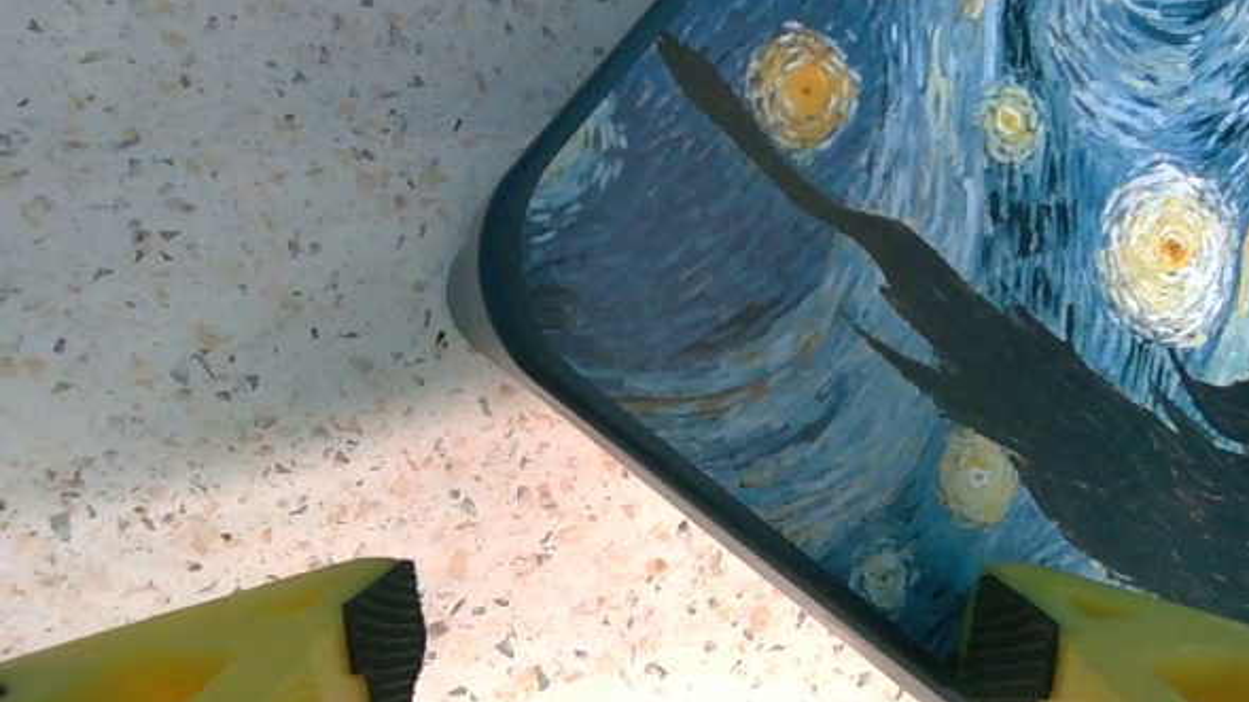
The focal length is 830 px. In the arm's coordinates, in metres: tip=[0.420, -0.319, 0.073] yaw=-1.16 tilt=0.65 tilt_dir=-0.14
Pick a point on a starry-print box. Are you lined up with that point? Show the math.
Starry-print box: at (936, 247)
Spot straight below the gripper: (566, 508)
Offset right in the picture ≈ 0.028 m
Offset up in the picture ≈ 0.041 m
Picture right, in the arm's axes = (cos(yaw), sin(yaw)) = (cos(-1.16), sin(-1.16)) = (0.399, -0.917)
Picture up, in the arm's axes = (-sin(yaw), cos(yaw)) = (0.917, 0.399)
Move = offset right × picture right + offset up × picture up = 0.028 × (0.399, -0.917) + 0.041 × (0.917, 0.399) = (0.049, -0.009) m
Target = tip + move = (0.420, -0.319) + (0.049, -0.009) = (0.469, -0.328) m
Distance to move = √(0.049² + (-0.009)²) = 0.050 m
Lined up (within 0.02 m)? 0.050 ≥ 0.02, so no
